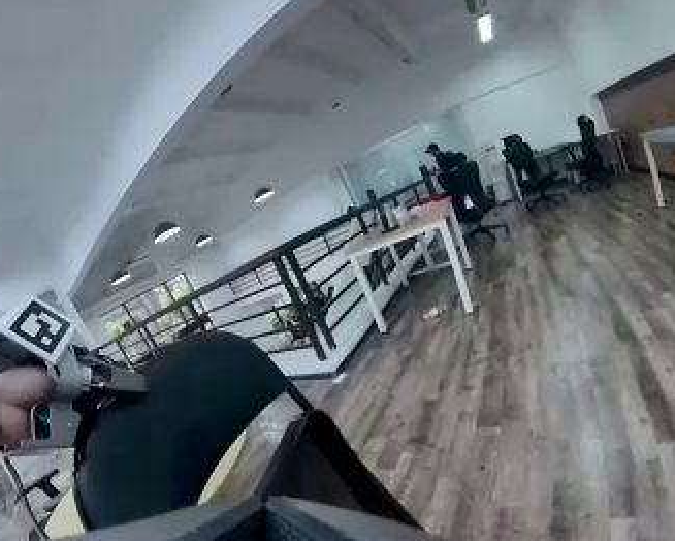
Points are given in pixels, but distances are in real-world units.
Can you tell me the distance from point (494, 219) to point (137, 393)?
17.108 ft

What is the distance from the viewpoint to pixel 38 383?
200 mm

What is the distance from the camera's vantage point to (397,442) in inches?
50.81

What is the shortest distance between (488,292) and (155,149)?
112.56 inches

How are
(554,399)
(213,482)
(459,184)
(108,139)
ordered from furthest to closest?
(459,184)
(108,139)
(554,399)
(213,482)

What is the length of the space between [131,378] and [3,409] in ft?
0.508

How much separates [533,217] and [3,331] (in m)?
5.088

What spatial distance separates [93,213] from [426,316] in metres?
3.626

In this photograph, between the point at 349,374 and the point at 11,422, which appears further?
the point at 349,374

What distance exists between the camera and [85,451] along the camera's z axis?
239mm

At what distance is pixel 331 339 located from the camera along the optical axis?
2372 mm

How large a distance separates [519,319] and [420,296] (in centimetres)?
120.4

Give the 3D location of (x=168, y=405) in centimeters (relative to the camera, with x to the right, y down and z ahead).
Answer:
(-21.6, 16.9, 33.4)

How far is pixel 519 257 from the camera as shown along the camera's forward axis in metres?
3.026

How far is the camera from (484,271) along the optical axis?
9.927 feet

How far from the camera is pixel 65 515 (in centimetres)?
39.8

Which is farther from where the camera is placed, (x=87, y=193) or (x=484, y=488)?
(x=87, y=193)

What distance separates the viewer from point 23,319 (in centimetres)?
21.3

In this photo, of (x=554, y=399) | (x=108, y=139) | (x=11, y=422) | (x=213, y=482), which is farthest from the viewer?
(x=108, y=139)

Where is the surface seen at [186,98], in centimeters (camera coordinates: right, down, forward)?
(-94.4, -120.8, 189.1)

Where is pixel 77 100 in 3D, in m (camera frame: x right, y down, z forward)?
(-2.333, -1.799, 2.283)

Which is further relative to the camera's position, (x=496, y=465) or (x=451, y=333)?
(x=451, y=333)

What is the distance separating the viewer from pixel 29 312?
0.731 feet
